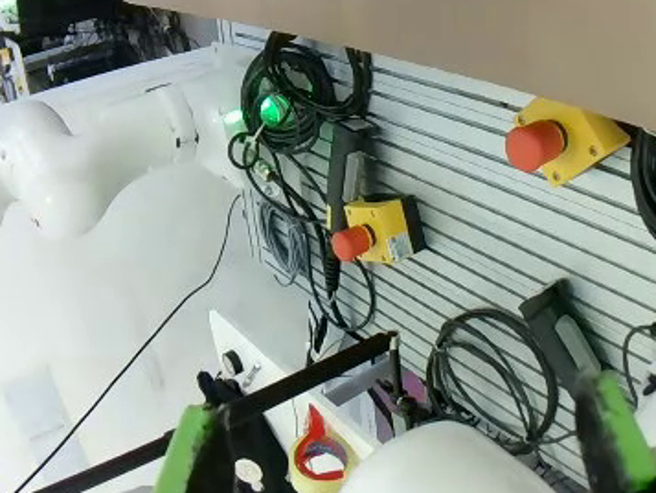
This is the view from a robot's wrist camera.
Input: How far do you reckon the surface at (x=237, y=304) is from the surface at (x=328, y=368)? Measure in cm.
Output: 160 cm.
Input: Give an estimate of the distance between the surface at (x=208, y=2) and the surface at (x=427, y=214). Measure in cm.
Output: 37 cm.
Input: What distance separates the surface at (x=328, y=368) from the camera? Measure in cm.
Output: 71 cm.
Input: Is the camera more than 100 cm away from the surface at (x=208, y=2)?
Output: No.
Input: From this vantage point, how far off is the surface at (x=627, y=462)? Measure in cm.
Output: 11 cm.
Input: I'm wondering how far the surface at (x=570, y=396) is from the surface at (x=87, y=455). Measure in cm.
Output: 197 cm.
